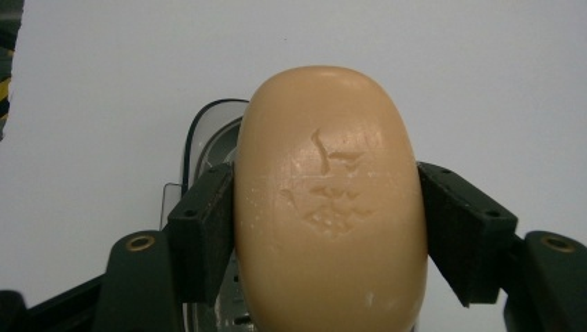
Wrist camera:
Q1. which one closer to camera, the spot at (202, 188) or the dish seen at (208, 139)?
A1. The spot at (202, 188), I think.

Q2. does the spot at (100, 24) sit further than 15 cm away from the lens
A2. Yes.

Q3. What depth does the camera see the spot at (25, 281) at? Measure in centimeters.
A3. About 14.6 cm from the camera.

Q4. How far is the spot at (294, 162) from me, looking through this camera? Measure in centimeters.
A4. Somewhere near 8.2 cm.

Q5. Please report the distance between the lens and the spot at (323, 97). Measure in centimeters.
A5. It's roughly 8.9 cm from the lens.

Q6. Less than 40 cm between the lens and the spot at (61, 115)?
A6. Yes.

